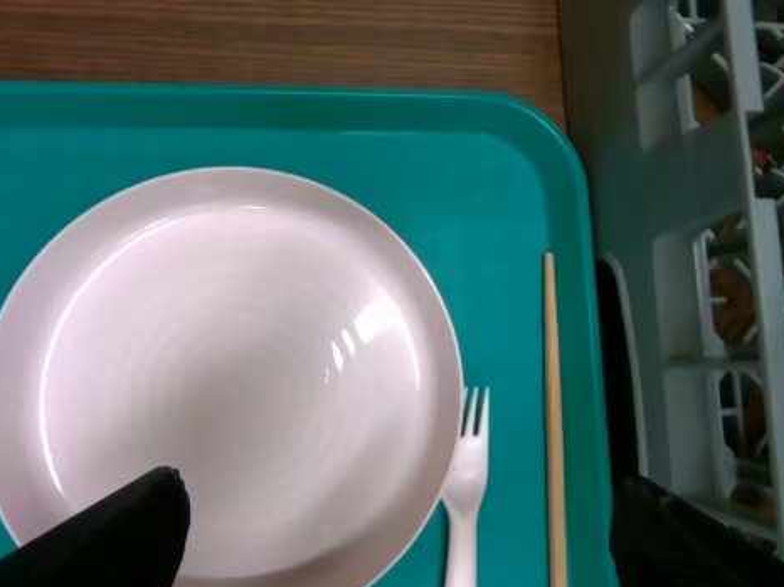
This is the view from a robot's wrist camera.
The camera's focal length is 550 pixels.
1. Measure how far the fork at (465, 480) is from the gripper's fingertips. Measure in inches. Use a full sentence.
The gap between the jaw tips and the fork at (465, 480) is about 6.1 in.
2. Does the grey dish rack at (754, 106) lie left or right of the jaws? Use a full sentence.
To line up with the grey dish rack at (754, 106), the gripper must shift right.
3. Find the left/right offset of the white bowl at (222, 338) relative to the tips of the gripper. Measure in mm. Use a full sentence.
To be in line with the white bowl at (222, 338), the fingertips should slide 76 mm to the left.
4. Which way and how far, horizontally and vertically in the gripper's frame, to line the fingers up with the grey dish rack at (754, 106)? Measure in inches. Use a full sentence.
To line the gripper up with the grey dish rack at (754, 106) in its own frame, it should move 4.5 in to the right and 2.1 in up.
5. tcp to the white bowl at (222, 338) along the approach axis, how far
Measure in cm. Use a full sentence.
The forward distance from the fingertips along the approach axis to the white bowl at (222, 338) is 13.1 cm.
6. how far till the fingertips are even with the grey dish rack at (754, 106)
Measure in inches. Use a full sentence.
The approach-axis offset between the TCP and the grey dish rack at (754, 106) is 4.5 in.
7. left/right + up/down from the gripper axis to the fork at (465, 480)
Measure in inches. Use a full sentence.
To center the fork at (465, 480) on the tool axis, the gripper moves 1.1 in to the right and 4.1 in down.
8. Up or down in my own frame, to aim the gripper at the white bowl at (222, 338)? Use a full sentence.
For pointing at the white bowl at (222, 338), the required vertical shift in gripper coordinates is down.
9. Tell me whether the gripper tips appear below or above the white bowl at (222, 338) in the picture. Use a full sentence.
In the picture, the gripper tips are below the white bowl at (222, 338).
